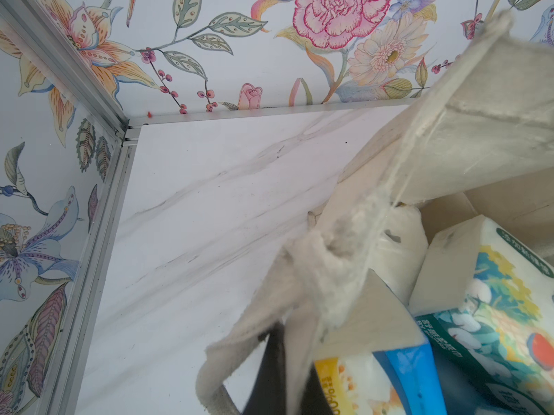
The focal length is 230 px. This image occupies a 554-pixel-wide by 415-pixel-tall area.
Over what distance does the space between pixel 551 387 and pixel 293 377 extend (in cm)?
16.6

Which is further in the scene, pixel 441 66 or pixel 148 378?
pixel 441 66

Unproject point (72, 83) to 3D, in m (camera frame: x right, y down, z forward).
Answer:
(-0.339, -0.194, 0.400)

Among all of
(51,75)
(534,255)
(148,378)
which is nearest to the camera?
(534,255)

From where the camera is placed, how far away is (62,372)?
1.101 feet

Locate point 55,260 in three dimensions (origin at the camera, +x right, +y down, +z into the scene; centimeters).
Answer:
(-33.4, 7.6, 37.2)

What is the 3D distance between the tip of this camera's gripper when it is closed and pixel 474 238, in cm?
16.3

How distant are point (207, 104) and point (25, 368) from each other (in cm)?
46.4

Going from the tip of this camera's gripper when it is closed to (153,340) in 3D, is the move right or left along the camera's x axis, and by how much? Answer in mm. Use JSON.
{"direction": "left", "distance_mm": 163}

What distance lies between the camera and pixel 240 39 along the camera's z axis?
0.384 m

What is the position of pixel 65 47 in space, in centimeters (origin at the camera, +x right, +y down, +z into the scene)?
(-32.4, -23.1, 37.0)

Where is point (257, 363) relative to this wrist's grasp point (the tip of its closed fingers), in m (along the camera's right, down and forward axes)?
(-0.029, 0.132, 0.197)

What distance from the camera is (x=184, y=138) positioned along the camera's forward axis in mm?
450

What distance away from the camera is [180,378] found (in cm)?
29.3

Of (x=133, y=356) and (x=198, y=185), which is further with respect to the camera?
(x=198, y=185)

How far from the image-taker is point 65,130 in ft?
1.305

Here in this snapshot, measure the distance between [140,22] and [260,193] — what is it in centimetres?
30.1

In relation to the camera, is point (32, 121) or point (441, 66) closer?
point (32, 121)

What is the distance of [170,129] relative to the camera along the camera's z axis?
461 mm

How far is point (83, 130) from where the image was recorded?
0.433 metres

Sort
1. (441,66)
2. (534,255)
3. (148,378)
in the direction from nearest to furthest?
(534,255), (148,378), (441,66)

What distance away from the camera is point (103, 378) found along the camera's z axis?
298 millimetres

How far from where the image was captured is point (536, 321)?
5.14 inches

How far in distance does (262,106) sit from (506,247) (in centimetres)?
44.8

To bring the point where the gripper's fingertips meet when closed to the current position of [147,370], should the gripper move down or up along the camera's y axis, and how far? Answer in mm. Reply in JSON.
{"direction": "down", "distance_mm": 140}

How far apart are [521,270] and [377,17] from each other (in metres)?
0.399

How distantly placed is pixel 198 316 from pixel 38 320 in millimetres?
228
